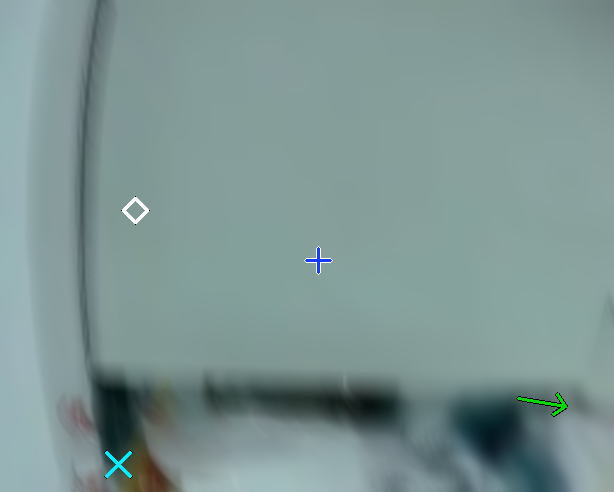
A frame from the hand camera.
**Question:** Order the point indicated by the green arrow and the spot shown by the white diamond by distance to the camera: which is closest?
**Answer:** The spot shown by the white diamond.

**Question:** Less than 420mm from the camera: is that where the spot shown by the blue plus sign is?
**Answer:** No.

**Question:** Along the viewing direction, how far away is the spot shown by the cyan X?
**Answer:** ~922mm.

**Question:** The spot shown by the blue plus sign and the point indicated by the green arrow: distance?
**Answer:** ~1079mm.

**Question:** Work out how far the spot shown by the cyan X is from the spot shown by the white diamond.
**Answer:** ~818mm.

